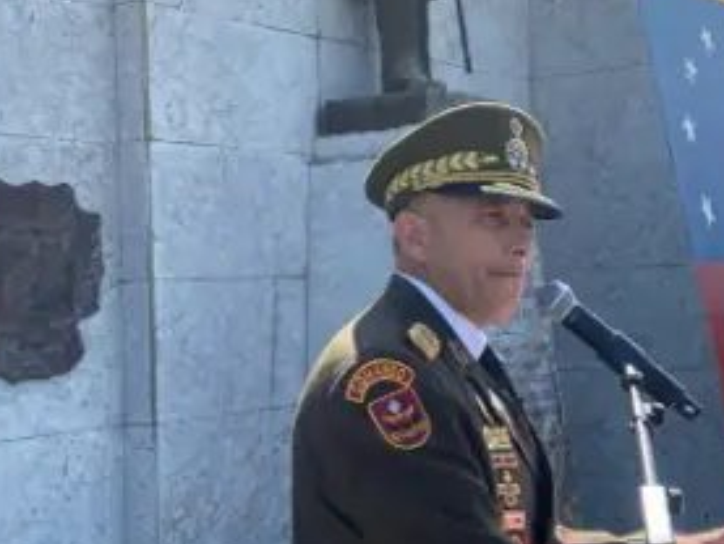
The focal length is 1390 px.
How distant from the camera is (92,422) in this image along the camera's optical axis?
5294 millimetres

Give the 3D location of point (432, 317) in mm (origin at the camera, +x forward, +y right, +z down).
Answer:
(2116, 108, 69)

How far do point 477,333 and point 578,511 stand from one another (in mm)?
4998

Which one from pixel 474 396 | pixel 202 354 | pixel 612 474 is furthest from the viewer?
pixel 612 474

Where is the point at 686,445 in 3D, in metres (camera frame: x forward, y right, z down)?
(7.23, 1.69, 0.90)

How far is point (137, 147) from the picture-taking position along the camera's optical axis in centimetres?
538

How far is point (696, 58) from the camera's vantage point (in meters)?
8.22

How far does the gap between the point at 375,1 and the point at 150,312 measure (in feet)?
6.94

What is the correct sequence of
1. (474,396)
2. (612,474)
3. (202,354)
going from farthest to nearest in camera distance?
1. (612,474)
2. (202,354)
3. (474,396)

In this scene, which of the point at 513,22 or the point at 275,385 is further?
the point at 513,22

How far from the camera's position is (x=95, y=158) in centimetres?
533

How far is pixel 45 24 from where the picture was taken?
5.17 m

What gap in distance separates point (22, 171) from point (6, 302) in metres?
0.48

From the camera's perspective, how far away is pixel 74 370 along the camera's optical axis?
5225 mm

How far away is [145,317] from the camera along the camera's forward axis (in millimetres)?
5349

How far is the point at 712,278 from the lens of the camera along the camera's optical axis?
24.4 feet

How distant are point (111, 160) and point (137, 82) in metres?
0.32

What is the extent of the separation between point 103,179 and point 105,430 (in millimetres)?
957

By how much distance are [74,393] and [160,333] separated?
0.39 meters

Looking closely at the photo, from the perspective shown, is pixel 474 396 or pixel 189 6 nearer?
pixel 474 396

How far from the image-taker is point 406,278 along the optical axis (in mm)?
2184

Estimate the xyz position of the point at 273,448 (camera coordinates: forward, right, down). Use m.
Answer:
(5.82, -0.37, 0.73)

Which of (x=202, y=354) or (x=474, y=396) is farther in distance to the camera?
(x=202, y=354)
